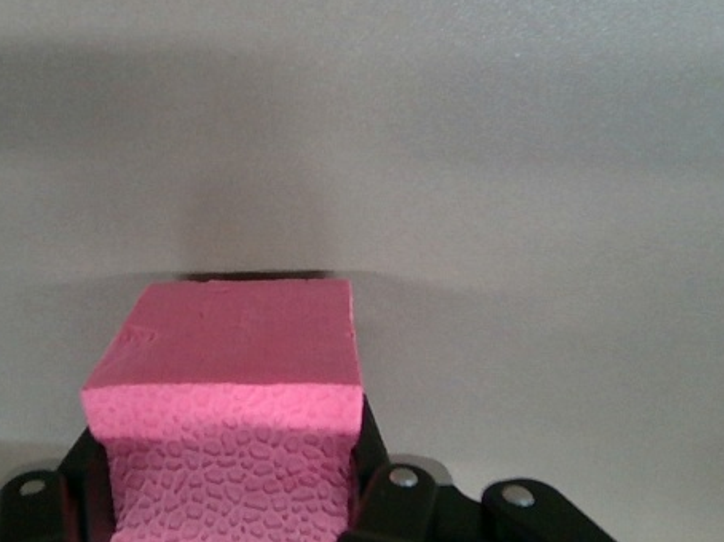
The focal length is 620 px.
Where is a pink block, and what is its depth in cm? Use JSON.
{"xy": [220, 400], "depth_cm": 12.5}
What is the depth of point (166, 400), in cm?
12.6
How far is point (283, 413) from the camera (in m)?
0.125
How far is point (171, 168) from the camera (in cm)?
17.8
